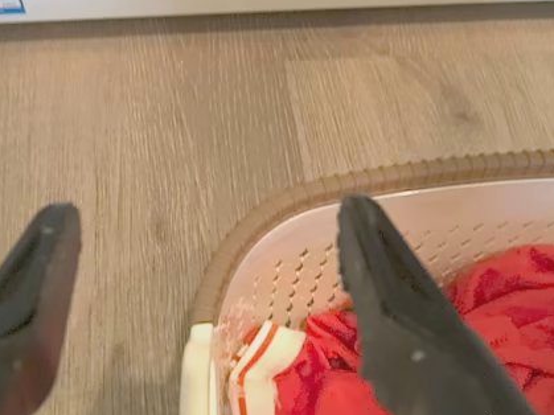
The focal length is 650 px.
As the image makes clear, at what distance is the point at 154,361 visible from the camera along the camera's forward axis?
14.97 inches

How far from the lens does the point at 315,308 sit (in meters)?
0.360

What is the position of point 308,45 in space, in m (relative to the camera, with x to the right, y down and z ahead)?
(0.024, -0.125, 0.493)

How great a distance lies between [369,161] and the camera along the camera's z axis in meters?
0.459

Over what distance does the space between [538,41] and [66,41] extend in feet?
1.215

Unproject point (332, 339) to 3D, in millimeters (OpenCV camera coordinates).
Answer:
(28, 68, 350)

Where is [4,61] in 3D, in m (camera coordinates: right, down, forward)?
(-0.201, -0.107, 0.458)

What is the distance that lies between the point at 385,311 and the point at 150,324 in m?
0.329

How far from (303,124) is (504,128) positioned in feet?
0.484

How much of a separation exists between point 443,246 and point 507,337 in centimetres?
5.1

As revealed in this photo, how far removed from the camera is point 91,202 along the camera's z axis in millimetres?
421

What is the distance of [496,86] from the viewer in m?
0.500

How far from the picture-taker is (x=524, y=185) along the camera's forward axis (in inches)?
11.78

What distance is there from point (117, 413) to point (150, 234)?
108 millimetres

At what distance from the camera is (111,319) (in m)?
0.390

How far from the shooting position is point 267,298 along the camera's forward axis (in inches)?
12.49

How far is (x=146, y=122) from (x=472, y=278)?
0.777ft

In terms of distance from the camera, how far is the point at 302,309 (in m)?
0.352
